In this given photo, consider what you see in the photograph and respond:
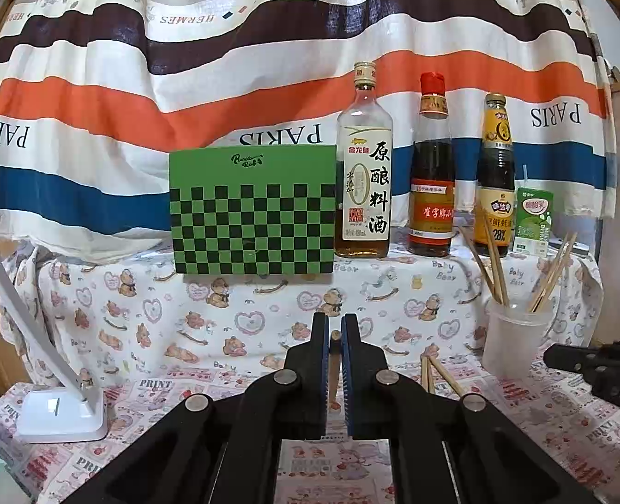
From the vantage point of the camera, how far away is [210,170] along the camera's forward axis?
0.864 feet

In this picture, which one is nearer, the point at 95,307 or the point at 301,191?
the point at 301,191

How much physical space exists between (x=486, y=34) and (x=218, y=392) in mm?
635

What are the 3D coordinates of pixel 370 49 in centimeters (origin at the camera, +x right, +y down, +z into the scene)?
(8.3, -29.6, 33.2)

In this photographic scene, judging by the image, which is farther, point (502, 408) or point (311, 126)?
point (311, 126)

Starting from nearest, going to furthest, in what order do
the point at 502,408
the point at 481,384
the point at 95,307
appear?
the point at 502,408 → the point at 481,384 → the point at 95,307

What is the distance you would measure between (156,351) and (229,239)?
194mm

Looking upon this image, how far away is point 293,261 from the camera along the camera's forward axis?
29.4 centimetres

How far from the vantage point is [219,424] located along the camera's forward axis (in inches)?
2.39

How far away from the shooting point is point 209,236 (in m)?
0.28

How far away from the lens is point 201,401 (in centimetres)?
6.3

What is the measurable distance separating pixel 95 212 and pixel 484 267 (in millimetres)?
517

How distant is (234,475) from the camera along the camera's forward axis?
0.04 m

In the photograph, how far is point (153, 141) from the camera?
1.006 ft

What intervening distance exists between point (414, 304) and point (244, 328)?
0.692 ft

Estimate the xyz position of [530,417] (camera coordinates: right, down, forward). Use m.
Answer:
(0.242, 0.189, 0.205)

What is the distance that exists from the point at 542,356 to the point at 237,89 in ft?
1.92

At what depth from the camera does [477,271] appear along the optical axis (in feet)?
1.09

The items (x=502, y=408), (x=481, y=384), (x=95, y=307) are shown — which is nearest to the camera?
(x=502, y=408)

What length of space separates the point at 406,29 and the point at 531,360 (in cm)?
50.0

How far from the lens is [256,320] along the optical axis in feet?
1.07

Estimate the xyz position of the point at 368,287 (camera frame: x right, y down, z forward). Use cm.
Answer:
(6.9, 4.2, 32.8)

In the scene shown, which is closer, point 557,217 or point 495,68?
point 495,68
